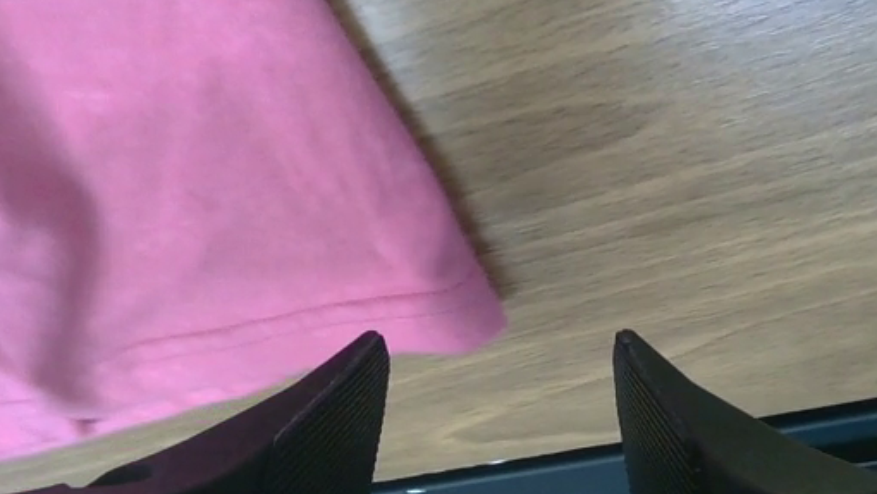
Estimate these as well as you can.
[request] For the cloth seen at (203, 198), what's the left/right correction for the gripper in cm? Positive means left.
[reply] 7.3
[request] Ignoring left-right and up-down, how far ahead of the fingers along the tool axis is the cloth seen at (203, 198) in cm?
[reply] 3.7
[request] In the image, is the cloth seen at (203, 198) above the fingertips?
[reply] yes
